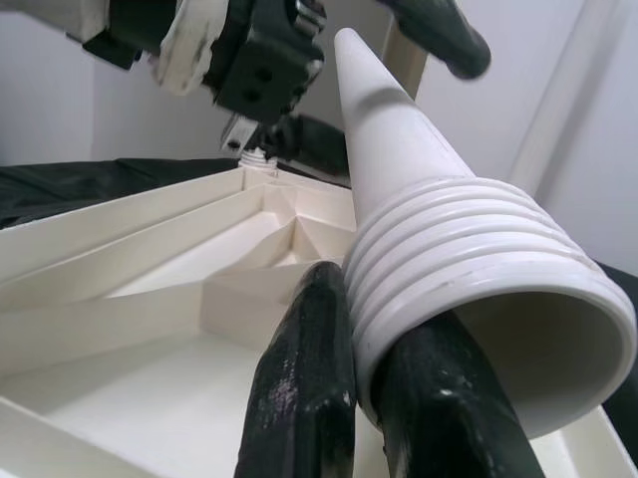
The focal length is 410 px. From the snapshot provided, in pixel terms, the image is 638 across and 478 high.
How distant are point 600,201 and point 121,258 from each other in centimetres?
50.2

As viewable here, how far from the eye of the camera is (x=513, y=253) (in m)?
0.06

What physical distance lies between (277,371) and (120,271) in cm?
25.6

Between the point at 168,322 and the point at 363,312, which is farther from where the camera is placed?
the point at 168,322

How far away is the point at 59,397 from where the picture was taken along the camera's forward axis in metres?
0.18

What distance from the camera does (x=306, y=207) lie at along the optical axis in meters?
0.46

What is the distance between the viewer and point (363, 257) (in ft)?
0.25

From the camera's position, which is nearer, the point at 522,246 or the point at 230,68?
the point at 522,246

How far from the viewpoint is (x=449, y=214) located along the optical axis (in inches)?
2.67

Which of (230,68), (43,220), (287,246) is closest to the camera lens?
(230,68)

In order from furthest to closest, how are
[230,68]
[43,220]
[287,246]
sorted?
[287,246] → [43,220] → [230,68]

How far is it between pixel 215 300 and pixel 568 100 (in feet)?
1.52

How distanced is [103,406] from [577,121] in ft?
1.76

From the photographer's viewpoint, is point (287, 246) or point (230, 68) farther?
point (287, 246)

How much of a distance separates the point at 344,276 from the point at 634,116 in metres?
0.52

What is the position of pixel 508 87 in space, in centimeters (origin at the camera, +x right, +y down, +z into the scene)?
(24.2, -18.6, 50.8)

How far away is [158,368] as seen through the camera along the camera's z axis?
213 mm

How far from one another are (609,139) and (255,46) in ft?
1.57

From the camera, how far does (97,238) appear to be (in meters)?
0.28

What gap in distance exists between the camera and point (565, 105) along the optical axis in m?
0.47

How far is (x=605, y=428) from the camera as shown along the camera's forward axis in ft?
0.62

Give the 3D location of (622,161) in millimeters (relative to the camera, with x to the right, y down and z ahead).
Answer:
(341, -81, 449)

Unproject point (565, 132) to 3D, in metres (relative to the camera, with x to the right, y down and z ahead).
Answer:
(0.293, -0.120, 0.475)
